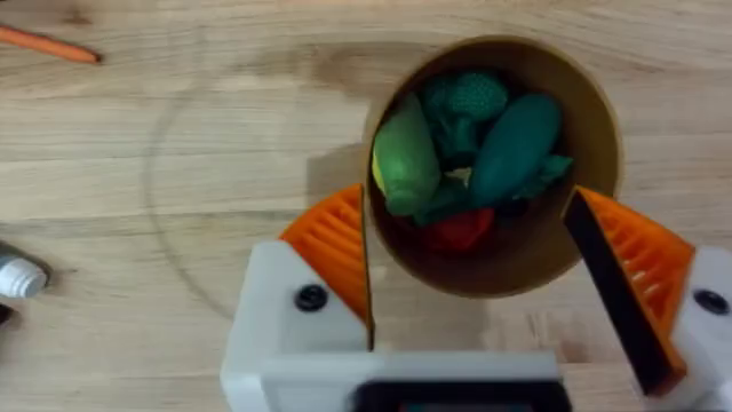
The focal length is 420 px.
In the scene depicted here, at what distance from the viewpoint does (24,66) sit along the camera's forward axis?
0.33 metres

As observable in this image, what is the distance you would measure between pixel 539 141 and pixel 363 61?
150mm

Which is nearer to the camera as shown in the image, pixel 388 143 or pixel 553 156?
pixel 388 143

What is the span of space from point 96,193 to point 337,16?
23.8 centimetres

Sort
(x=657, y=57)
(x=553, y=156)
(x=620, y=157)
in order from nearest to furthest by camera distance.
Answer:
(x=620, y=157) → (x=553, y=156) → (x=657, y=57)

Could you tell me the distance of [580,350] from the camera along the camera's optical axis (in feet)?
1.06

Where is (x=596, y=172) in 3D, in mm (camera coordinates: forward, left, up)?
(250, -140, 23)

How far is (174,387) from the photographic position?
0.33 meters

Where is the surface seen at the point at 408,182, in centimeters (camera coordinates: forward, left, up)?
(24.5, -2.7, 1.6)

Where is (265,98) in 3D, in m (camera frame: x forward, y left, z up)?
(0.329, 0.077, 0.088)

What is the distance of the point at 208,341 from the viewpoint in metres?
0.33

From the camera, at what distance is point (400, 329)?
325 mm

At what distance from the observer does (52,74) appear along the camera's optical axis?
0.33m

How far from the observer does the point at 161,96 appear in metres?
0.33

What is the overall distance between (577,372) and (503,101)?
0.22 metres

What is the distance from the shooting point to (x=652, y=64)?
32.4cm

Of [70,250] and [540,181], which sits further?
[70,250]

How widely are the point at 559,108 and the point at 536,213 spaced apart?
0.234ft

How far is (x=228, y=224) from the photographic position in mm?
329

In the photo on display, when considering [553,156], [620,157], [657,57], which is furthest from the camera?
[657,57]

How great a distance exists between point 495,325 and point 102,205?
0.33 metres

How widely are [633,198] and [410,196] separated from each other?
19.7cm

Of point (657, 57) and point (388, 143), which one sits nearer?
point (388, 143)
